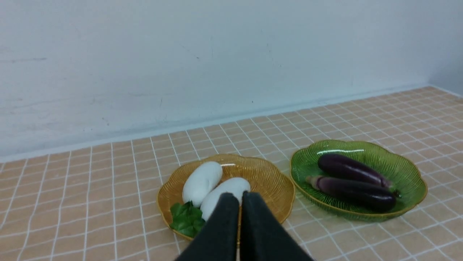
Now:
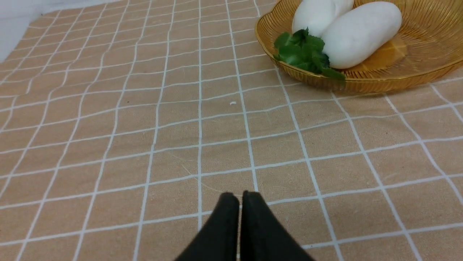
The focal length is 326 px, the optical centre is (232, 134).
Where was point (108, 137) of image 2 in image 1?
out of view
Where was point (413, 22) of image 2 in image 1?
[260, 184]
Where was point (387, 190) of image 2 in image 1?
out of view
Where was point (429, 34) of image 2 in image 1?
[268, 195]
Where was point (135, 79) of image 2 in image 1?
[61, 243]
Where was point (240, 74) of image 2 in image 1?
[146, 233]
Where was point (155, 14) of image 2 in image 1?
[74, 173]
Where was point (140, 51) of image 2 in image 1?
[62, 213]
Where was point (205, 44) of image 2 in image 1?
[118, 204]
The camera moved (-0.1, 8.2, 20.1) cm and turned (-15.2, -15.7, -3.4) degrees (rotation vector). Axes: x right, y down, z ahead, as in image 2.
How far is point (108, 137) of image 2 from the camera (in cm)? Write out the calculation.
In image 1: out of view, so can't triangulate
Estimated depth ≈ 35.2 cm
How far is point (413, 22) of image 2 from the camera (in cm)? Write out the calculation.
In image 1: (260, 184)
Lens distortion: small
Corrected for the turn = (260, 184) rotated by (15.2, 15.7, 3.4) degrees = (354, 101)
Disparity in y = 101 − 22 = 79 px
Pixels from centre = 101 − 134 = -33 px
Depth = (focal length × move down − pixels from centre × move ahead) ÷ disparity = (326 × 8.2 − (-33) × 20.1) ÷ 79 = (2673.2 − (-663.3)) ÷ 79 = 3336.5 ÷ 79 = 42.2 cm
